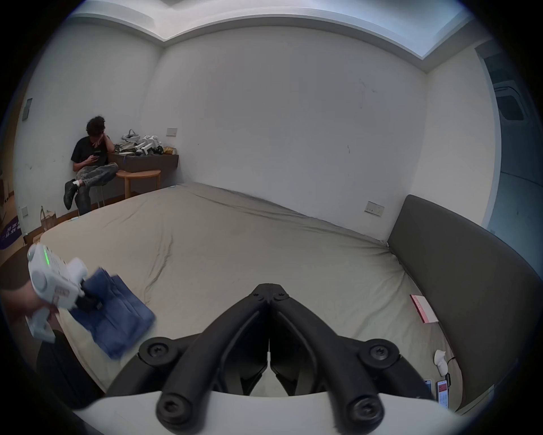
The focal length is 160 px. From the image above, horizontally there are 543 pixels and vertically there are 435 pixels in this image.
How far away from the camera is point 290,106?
112.3 centimetres

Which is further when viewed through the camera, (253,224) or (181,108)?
(181,108)

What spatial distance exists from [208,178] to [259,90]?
97.6 cm

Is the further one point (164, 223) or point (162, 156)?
point (162, 156)

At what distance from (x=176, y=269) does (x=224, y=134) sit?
1266 mm

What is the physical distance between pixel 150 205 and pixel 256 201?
83.8 centimetres

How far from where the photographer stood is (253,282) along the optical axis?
543 millimetres

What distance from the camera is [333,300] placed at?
1.749 feet

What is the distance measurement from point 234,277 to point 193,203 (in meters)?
0.711

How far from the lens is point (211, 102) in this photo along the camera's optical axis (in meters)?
1.233

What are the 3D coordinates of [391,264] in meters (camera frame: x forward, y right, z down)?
(0.895, 0.842, 0.326)

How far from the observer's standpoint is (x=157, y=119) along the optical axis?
1409 mm

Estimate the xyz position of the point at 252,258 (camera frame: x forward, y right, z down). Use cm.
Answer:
(66.6, -8.0, 17.5)

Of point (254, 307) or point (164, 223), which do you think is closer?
point (254, 307)

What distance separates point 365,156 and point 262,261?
115.4cm

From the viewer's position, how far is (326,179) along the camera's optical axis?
1.253m

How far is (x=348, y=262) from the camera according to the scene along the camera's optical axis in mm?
805

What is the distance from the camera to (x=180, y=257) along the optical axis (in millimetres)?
542

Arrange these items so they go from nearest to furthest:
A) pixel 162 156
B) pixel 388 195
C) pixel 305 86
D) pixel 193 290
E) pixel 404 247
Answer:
pixel 193 290 < pixel 404 247 < pixel 305 86 < pixel 388 195 < pixel 162 156

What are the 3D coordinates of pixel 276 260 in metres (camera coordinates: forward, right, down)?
(0.693, 0.020, 0.191)

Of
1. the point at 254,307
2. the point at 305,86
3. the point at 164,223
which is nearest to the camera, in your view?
the point at 254,307

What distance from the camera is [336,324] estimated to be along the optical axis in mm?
423

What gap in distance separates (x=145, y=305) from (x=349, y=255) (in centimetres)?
101.5
